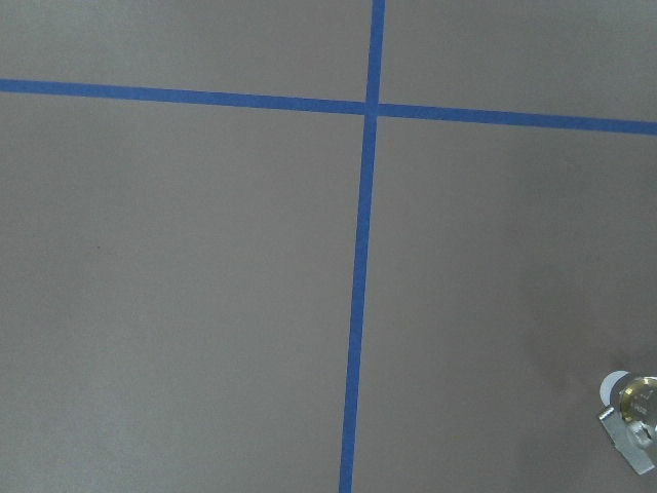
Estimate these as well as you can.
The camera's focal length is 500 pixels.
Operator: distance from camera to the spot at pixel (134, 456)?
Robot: 0.384 m
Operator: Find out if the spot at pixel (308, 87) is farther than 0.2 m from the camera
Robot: Yes
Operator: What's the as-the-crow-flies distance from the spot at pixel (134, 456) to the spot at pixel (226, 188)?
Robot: 0.218 m
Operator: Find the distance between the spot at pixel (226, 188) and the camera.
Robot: 0.387 m
